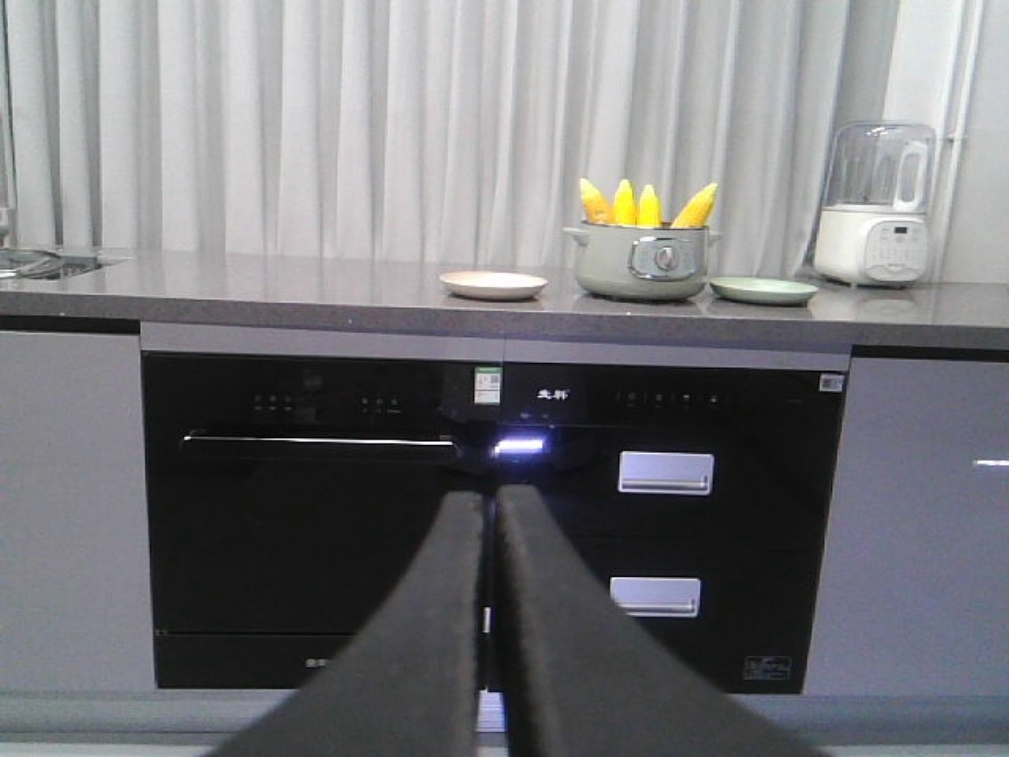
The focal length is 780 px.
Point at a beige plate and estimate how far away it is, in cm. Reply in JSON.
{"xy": [491, 286], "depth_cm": 145.6}
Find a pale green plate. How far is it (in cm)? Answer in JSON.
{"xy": [763, 292], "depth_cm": 139.5}
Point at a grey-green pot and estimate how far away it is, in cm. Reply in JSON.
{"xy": [639, 262], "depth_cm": 133.5}
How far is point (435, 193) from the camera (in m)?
1.842
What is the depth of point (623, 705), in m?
0.065
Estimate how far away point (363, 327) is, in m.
1.251
